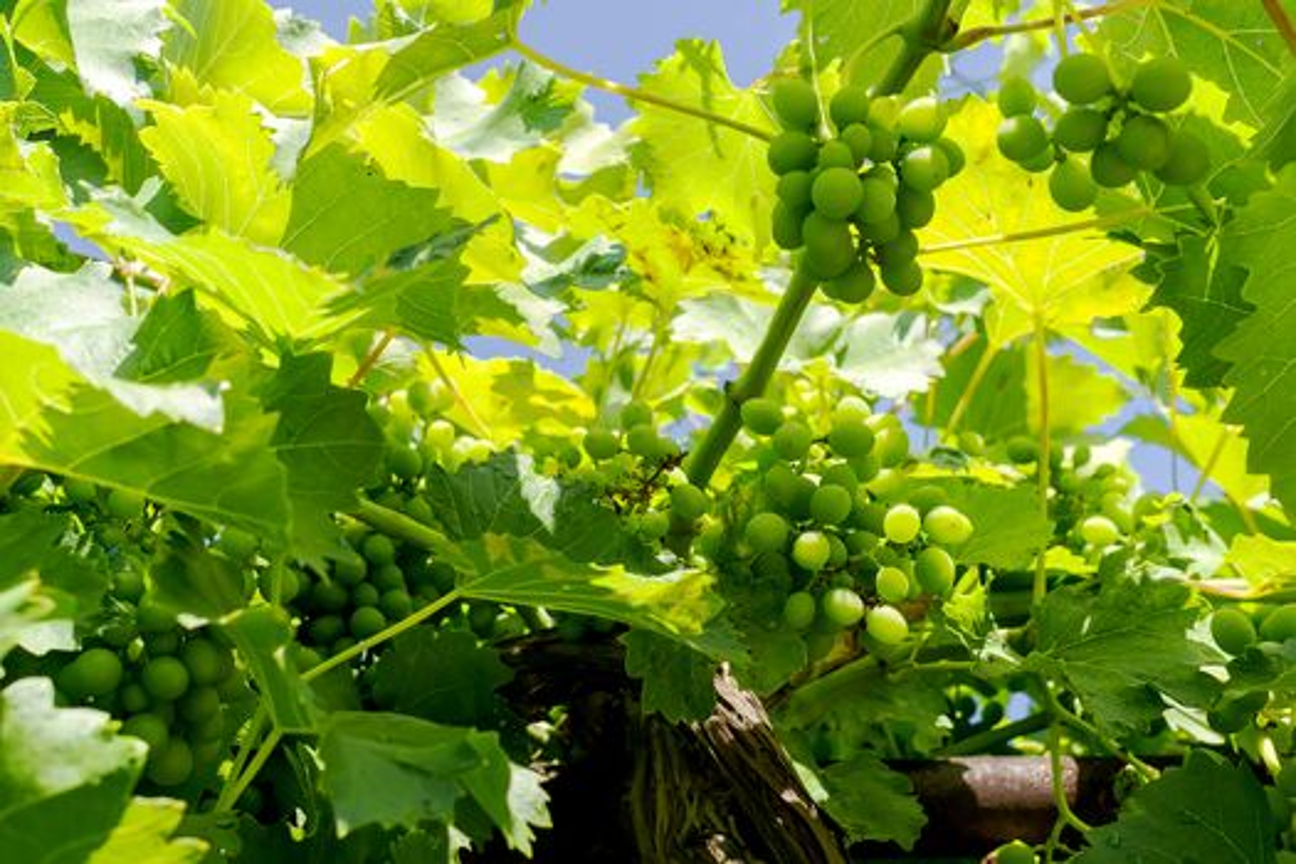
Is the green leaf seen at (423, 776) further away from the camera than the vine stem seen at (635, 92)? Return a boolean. False
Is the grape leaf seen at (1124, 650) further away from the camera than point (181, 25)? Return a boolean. False
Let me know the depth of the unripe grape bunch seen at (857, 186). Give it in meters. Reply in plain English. The camera sees the unripe grape bunch seen at (857, 186) at a depth of 0.816 metres.
